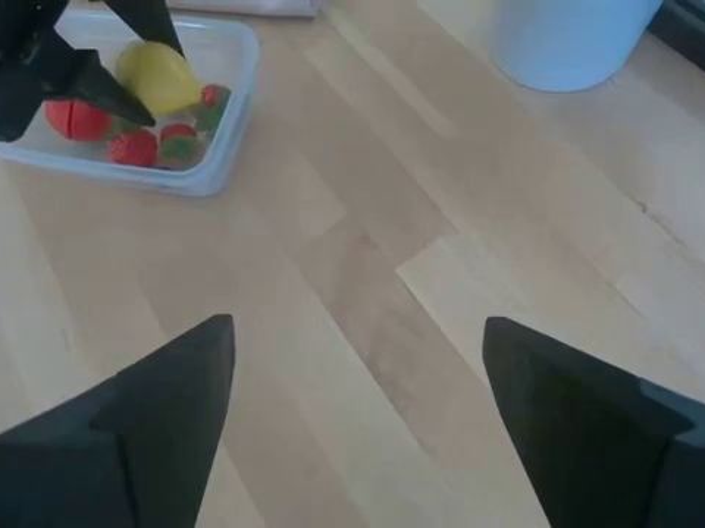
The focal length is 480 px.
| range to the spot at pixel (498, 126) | 32.8 cm |
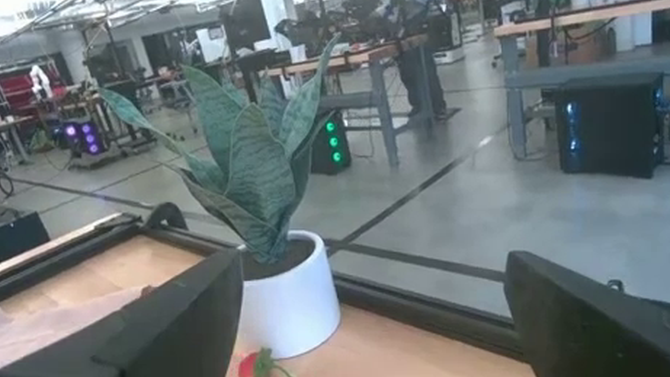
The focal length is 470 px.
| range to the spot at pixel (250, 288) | 37.4 cm |
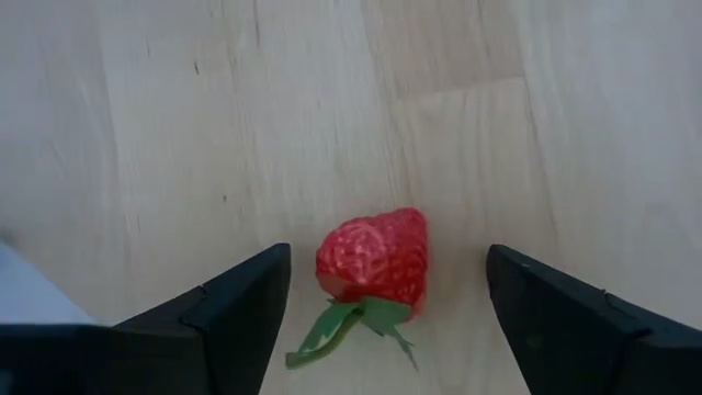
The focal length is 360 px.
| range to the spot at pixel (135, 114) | 12.5 cm |
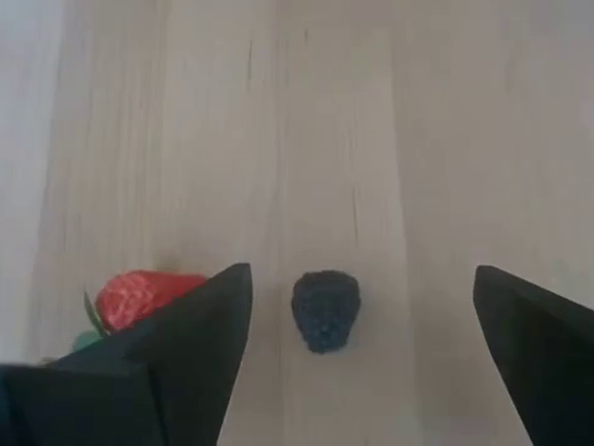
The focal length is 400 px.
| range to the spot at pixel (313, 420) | 13.7 cm |
